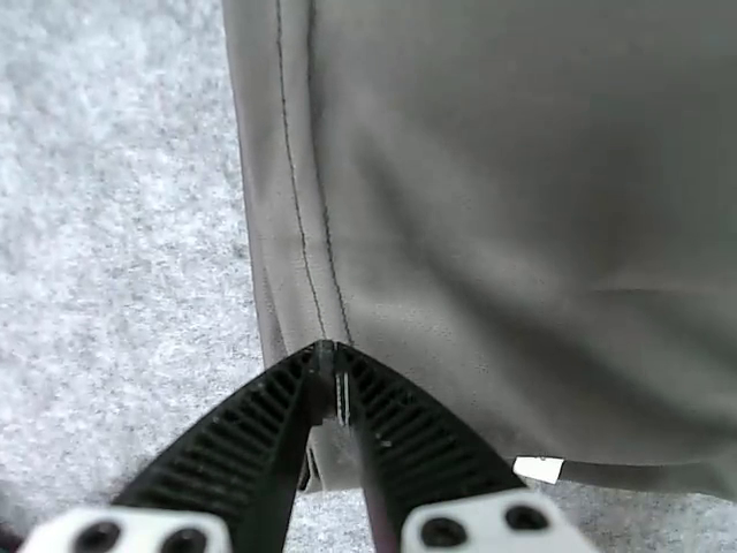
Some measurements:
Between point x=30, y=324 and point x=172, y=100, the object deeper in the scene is point x=30, y=324.
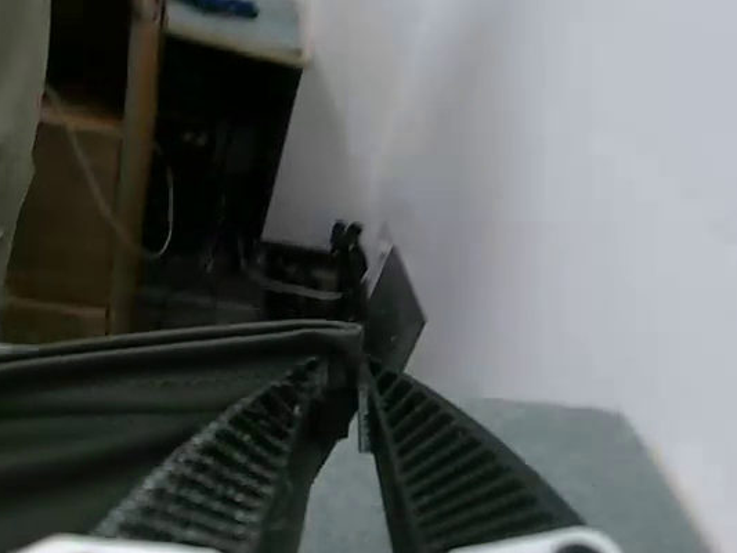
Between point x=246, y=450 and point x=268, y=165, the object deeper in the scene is point x=268, y=165.
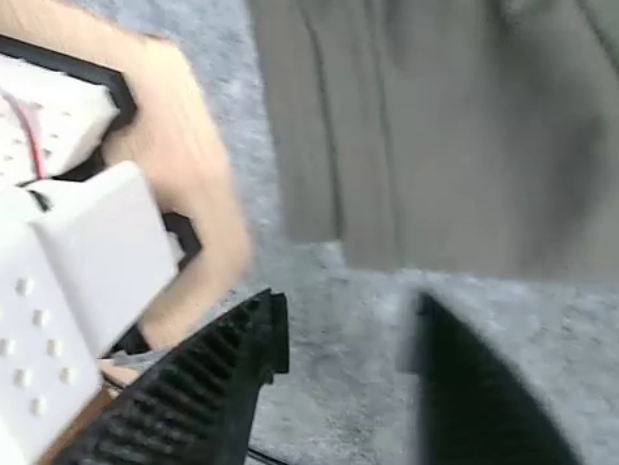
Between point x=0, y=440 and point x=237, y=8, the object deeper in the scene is point x=237, y=8.
